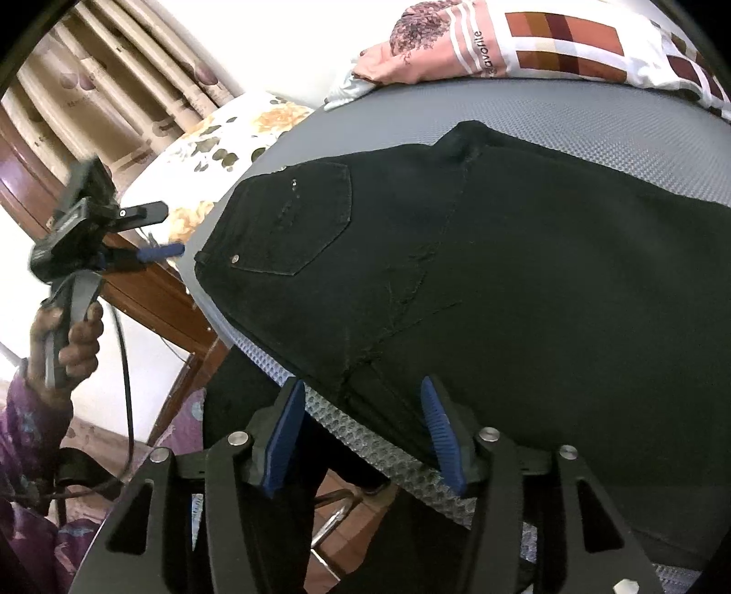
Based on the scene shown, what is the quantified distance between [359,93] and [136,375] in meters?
1.227

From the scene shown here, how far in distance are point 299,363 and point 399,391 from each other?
0.216ft

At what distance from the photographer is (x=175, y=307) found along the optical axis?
829 millimetres

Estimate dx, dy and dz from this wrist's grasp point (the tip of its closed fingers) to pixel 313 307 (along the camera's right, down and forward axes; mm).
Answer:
(-34, -37, 47)

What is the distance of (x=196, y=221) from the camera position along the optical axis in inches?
21.23

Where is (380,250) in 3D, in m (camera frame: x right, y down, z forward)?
(0.010, -0.037, 0.175)

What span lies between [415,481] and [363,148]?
33.5cm

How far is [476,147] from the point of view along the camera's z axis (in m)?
0.173

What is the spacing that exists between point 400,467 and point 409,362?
0.165 feet

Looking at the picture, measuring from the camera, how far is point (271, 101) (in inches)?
26.24

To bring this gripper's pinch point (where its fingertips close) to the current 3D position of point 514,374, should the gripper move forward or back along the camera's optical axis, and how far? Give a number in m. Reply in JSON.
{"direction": "back", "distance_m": 0.026}

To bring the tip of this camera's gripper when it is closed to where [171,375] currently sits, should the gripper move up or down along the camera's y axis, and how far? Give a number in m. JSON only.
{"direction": "down", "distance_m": 0.240}

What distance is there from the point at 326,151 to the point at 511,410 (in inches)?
15.58

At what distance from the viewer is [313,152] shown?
15.21 inches

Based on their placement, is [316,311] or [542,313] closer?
[542,313]

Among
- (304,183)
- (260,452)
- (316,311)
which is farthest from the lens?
(304,183)

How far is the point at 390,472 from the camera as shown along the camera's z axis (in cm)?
11.3

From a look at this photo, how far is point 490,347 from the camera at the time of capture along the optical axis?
11.4 centimetres

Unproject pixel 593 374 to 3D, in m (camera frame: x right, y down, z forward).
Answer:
(0.093, 0.027, 0.084)

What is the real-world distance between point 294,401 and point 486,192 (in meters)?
0.157

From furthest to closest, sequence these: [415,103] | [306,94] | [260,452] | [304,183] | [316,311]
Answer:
[306,94] → [415,103] → [304,183] → [316,311] → [260,452]

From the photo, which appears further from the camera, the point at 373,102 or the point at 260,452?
the point at 373,102

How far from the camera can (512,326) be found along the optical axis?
4.37 inches

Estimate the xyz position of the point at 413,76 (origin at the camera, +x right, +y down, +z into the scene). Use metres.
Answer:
(0.083, -0.396, 0.354)

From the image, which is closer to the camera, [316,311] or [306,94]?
[316,311]

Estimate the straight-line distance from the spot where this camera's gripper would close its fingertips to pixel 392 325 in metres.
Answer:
0.034

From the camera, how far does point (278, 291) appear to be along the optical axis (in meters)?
0.201
